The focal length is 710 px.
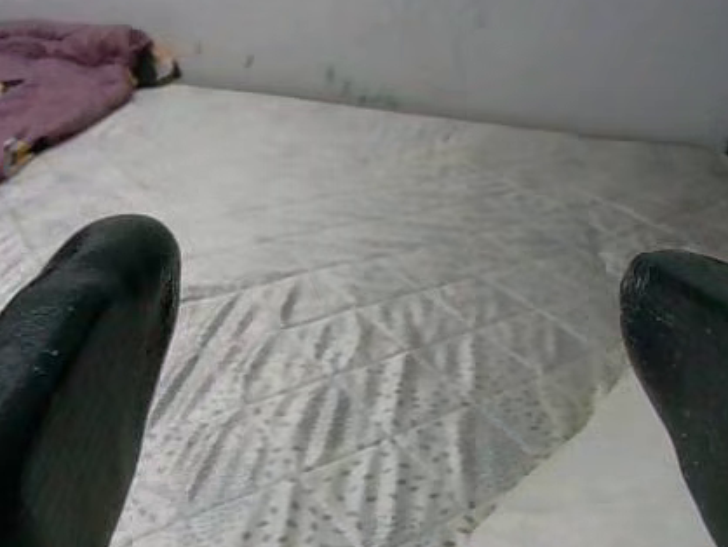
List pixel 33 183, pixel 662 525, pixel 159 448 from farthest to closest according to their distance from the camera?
pixel 33 183 > pixel 159 448 > pixel 662 525

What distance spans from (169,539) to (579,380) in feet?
1.386

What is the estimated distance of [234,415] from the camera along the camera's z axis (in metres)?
0.649

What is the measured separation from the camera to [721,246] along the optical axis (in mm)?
1033

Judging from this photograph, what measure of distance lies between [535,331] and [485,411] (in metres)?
0.163

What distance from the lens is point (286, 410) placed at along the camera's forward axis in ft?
2.171

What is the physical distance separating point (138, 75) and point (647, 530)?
4.460ft

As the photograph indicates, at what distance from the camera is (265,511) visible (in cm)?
56.0

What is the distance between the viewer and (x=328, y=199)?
107.5 cm

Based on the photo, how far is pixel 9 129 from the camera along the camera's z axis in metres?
1.144

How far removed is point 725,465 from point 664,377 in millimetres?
15

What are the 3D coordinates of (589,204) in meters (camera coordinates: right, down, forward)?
(0.360, -0.111, 1.130)

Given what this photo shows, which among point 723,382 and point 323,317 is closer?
point 723,382

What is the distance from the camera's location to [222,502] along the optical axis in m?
0.564

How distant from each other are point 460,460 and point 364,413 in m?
0.097

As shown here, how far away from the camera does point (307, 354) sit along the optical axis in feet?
2.413

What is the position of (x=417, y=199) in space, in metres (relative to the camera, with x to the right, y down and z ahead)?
(0.083, -0.116, 1.101)

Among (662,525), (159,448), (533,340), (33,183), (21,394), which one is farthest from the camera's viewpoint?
(33,183)

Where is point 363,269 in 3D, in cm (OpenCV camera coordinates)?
(0.0, -0.7, 90.1)

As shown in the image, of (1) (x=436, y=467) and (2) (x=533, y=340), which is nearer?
(1) (x=436, y=467)

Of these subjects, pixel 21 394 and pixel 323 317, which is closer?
pixel 21 394

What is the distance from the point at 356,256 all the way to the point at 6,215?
476mm

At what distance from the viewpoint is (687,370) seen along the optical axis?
89 millimetres
